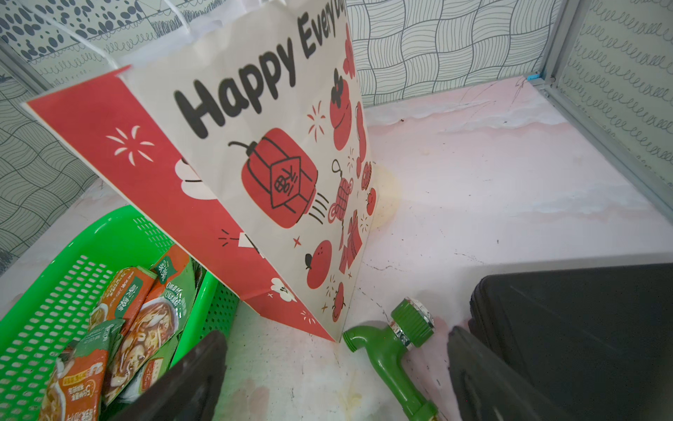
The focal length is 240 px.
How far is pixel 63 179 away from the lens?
0.656m

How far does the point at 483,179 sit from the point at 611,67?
0.289 metres

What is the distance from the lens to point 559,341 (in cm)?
16.4

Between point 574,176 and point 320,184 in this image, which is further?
point 574,176

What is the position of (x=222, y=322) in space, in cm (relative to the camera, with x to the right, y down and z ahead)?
(-12.6, 12.3, 26.5)

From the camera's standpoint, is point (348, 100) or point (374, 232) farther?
point (374, 232)

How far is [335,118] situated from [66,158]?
2.959 ft

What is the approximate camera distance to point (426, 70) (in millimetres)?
524

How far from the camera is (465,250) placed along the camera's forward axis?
287mm

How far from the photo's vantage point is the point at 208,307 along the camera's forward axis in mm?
216

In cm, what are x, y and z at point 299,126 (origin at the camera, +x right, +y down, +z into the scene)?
(-2.1, -4.5, 14.3)

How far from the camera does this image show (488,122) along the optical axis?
1.372 feet

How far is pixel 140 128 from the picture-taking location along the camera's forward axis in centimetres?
13.2

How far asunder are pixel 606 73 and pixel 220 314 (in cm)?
67.3

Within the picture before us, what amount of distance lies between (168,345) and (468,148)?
18.59 inches

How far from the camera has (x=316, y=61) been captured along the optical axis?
0.480 feet

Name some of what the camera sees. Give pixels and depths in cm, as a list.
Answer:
- bag (233, 153): 11.1 cm
